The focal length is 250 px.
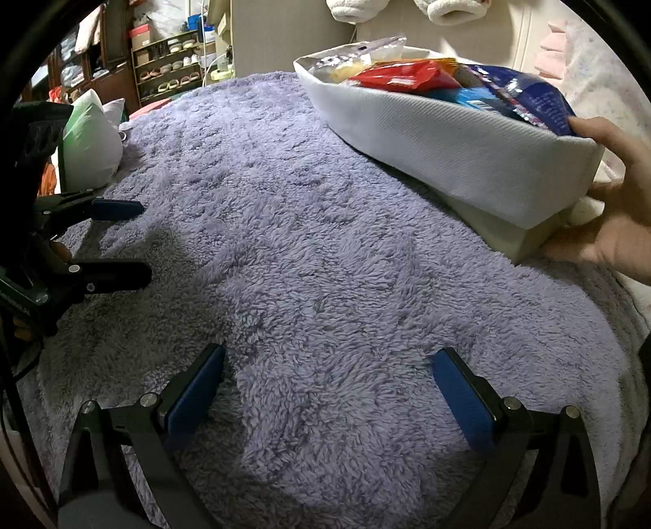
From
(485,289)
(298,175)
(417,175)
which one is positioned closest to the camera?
(485,289)

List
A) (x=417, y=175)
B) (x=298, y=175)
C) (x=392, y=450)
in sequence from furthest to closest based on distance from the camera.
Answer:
(x=298, y=175), (x=417, y=175), (x=392, y=450)

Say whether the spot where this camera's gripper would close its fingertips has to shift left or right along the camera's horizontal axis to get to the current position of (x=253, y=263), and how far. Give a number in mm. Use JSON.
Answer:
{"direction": "left", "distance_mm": 43}

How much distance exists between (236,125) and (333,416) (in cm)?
32.7

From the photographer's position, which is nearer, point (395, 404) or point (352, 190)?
point (395, 404)

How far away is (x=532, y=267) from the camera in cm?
13.0

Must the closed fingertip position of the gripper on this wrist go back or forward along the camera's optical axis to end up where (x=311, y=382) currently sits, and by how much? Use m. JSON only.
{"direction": "back", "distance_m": 0.034}

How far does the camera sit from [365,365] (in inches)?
3.93

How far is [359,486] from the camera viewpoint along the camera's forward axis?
0.069m

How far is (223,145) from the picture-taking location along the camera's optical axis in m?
0.225

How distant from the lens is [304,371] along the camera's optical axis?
0.098 meters

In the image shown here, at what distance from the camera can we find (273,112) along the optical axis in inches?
10.92

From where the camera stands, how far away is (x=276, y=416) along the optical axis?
8.6 centimetres

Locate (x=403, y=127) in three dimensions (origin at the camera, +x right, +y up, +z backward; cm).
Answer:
(4.5, 9.4, -13.3)

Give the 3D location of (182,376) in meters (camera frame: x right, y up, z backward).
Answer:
(-0.054, -0.036, -0.074)

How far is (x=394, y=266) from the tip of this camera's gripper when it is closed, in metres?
0.053

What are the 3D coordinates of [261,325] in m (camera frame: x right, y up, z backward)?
(-0.032, -0.022, -0.109)

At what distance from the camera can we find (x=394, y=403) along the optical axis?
0.090 metres

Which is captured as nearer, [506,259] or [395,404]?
[395,404]

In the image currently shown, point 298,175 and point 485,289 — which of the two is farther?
point 298,175

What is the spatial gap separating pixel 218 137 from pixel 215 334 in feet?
0.809

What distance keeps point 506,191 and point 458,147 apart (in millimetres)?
36

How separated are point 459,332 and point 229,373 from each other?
0.107m

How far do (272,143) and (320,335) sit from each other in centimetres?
20.3

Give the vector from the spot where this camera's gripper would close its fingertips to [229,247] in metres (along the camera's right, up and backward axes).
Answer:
(-0.061, 0.054, -0.008)

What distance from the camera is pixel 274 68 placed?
507mm

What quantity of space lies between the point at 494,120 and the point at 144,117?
2.019 ft
